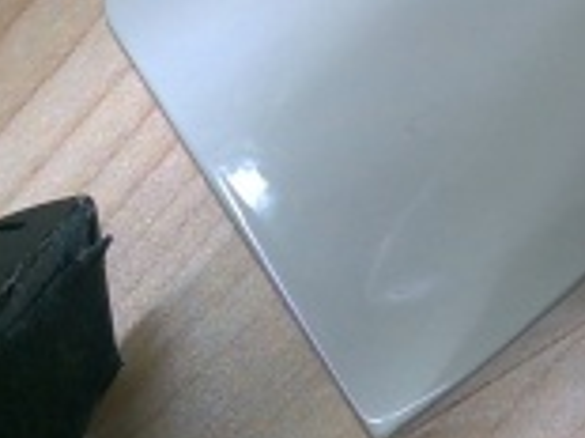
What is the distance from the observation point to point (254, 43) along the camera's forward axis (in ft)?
0.374

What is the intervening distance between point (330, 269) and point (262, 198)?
14 millimetres

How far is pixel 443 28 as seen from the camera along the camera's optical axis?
4.46 inches

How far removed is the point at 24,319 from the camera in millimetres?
74

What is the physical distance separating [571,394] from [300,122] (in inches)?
1.91

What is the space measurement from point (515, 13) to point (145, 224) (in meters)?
0.059

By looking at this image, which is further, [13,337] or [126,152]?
[126,152]

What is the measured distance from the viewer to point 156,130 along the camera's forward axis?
11.9 cm

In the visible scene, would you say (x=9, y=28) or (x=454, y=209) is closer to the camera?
(x=454, y=209)

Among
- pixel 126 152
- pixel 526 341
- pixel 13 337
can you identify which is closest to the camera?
pixel 13 337

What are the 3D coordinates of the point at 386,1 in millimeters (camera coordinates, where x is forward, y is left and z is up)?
(116, -14, 30)

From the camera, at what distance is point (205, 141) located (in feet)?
0.377

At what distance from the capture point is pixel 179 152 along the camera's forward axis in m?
0.117

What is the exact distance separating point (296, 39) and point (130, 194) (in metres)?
0.031

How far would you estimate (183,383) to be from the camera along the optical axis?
0.101m

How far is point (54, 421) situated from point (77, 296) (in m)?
0.013

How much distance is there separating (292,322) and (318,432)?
0.014 metres

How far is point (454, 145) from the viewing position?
105 mm

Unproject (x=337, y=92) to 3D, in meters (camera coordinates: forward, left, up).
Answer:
(0.109, -0.006, 0.017)

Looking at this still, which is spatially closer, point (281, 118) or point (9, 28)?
point (281, 118)

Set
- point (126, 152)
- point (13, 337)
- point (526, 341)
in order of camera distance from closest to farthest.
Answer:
point (13, 337)
point (526, 341)
point (126, 152)

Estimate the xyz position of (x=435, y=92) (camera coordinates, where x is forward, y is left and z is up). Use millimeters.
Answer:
(108, -19, 17)

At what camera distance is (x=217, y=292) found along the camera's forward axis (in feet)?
0.350
